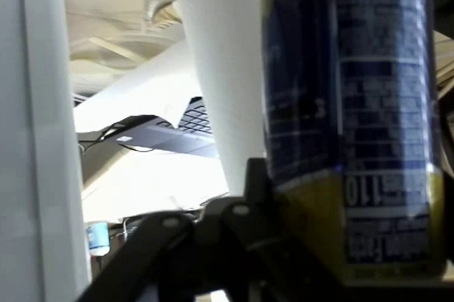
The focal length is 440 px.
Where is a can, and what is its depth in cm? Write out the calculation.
Pixel: (351, 107)
Edges: (264, 104), (435, 94)
Size in pixels = sqrt((435 - 264)^2 + (104 - 94)^2) = 171 px
Physical size: about 4.9 cm
Distance = focal length * physical size / size in pixels = 440 * 4.9 / 171 = 12.6 cm
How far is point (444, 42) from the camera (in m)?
0.600
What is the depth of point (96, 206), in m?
1.258
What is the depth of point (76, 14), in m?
0.400
